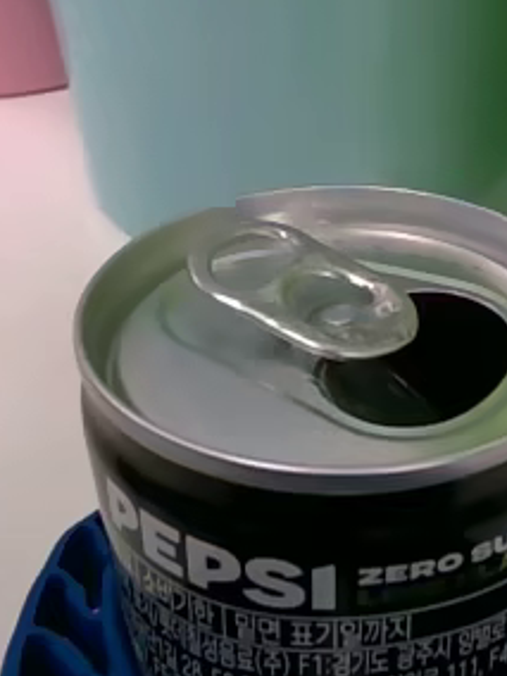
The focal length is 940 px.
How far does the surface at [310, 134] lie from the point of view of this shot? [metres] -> 0.227
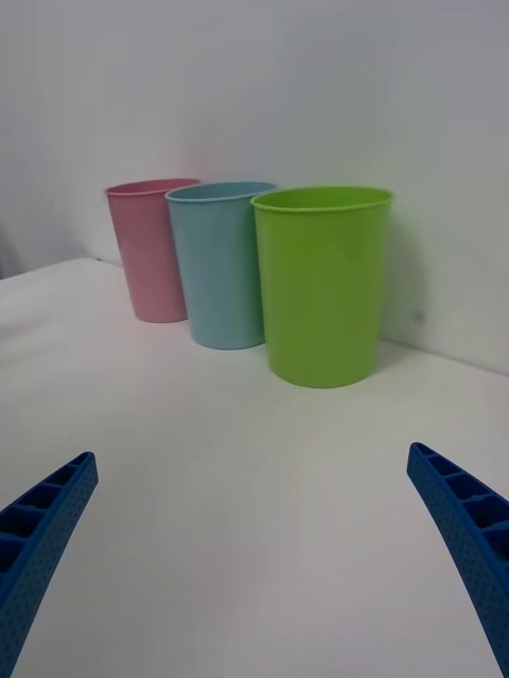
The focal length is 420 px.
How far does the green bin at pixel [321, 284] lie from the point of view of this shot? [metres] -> 0.458
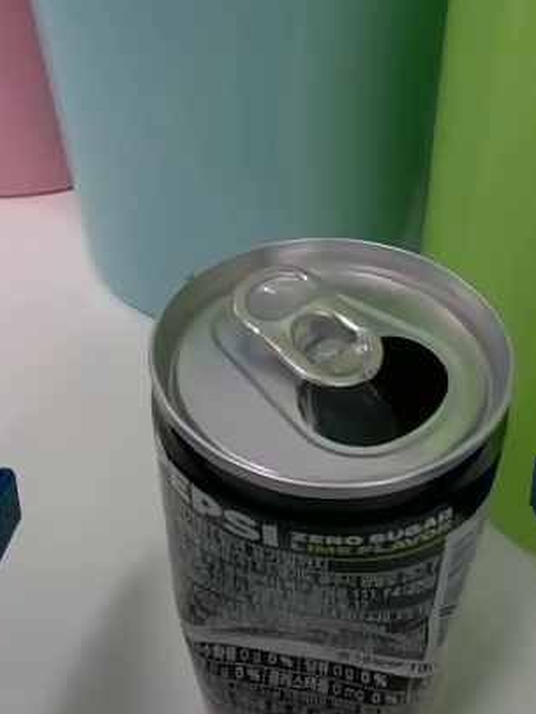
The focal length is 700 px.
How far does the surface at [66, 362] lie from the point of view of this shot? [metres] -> 0.252
